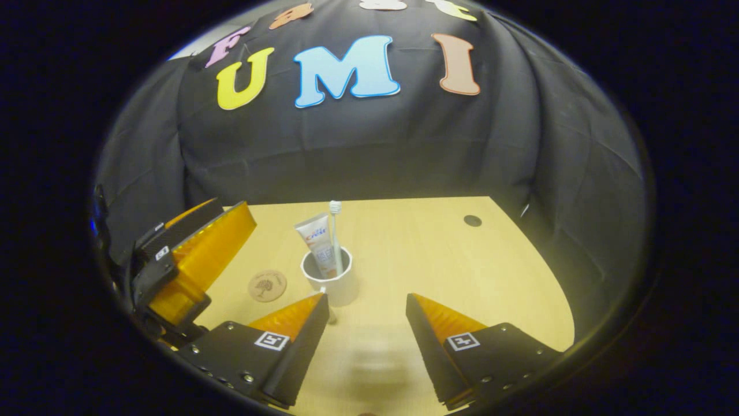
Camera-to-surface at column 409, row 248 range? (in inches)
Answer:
About 16.7 in.
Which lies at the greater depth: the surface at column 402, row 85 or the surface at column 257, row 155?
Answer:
The surface at column 257, row 155.
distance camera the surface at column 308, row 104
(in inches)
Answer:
About 21.0 in.
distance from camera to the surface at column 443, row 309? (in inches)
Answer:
About 4.3 in.
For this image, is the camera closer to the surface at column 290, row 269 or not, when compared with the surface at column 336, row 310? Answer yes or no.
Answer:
No.
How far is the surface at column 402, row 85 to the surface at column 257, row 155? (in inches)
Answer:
About 25.1 in.
